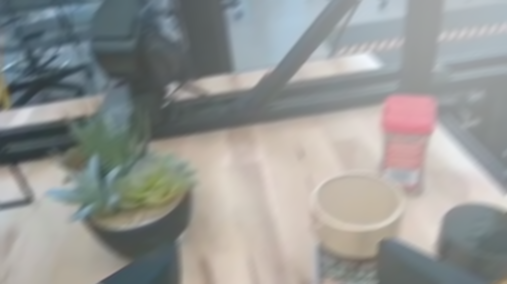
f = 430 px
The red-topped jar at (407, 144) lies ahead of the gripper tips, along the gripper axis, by 11.4 in.
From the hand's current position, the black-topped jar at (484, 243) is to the right.
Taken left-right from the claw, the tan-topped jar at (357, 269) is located 2.4 in to the right.
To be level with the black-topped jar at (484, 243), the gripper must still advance 4.3 in.
